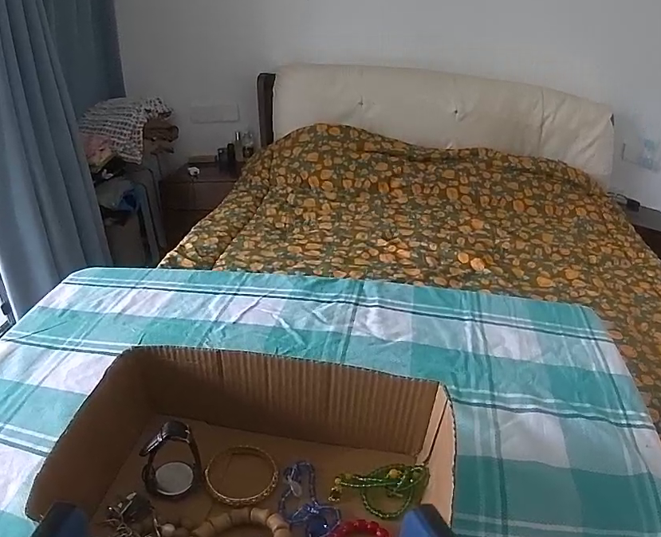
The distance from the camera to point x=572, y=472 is 41.0 cm.
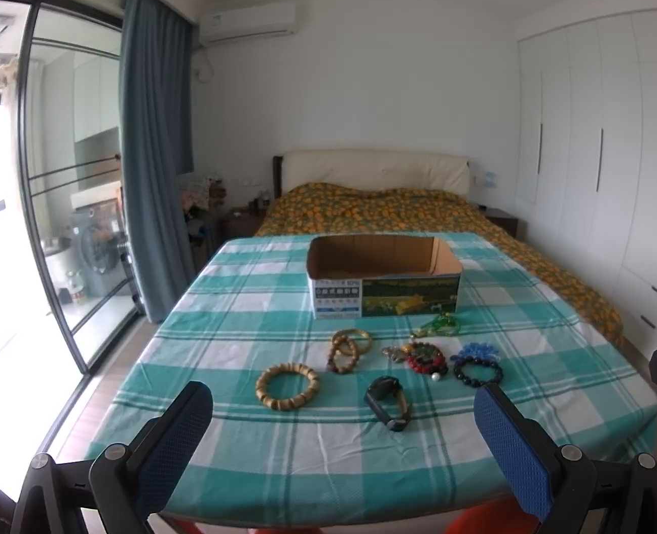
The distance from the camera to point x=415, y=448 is 29.9 cm.
